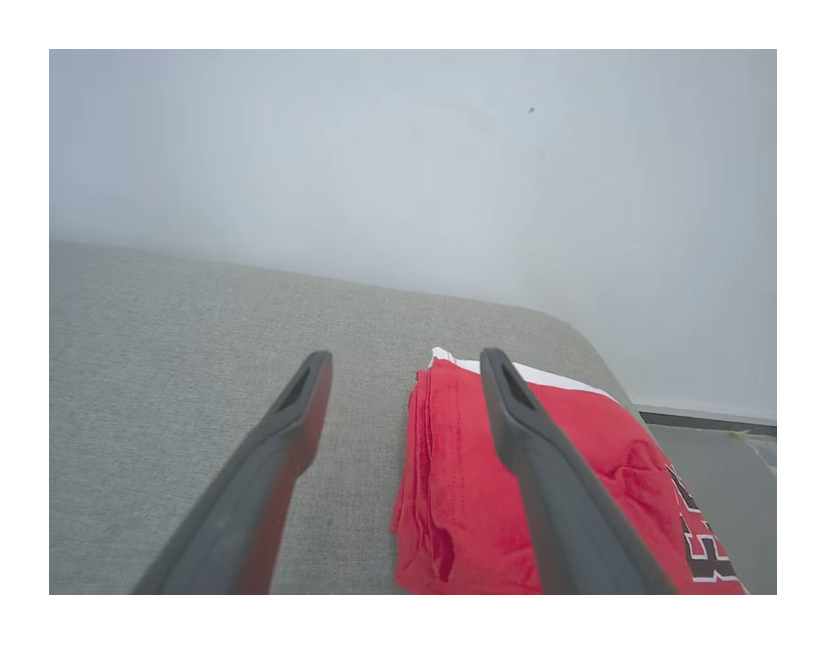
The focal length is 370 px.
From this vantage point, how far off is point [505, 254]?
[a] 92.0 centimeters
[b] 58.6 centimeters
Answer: b
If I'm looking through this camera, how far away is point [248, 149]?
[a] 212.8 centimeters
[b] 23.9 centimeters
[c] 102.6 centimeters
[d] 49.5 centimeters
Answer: d
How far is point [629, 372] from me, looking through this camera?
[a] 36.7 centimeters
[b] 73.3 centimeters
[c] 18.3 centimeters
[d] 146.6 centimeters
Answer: b
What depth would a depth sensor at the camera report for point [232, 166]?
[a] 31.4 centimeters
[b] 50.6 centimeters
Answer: b
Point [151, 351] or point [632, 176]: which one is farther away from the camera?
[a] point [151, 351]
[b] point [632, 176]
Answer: b
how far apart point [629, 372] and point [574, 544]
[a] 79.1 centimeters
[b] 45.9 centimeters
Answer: a
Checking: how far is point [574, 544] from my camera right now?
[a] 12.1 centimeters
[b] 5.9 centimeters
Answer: b
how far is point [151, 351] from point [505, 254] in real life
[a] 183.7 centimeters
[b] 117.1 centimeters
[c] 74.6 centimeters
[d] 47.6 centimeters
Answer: d
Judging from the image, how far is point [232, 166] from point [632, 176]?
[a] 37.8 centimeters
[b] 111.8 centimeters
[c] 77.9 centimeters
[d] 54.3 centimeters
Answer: d
